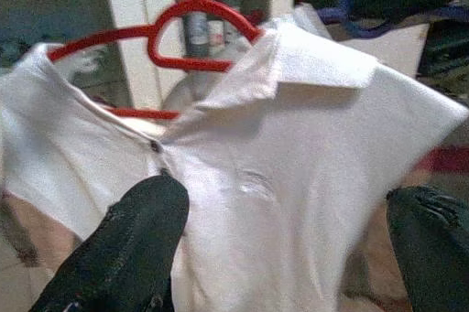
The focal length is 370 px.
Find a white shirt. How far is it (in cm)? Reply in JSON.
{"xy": [299, 141], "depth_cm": 25.2}
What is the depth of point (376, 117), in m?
0.231
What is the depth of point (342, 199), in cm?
26.0
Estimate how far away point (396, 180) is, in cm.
24.3
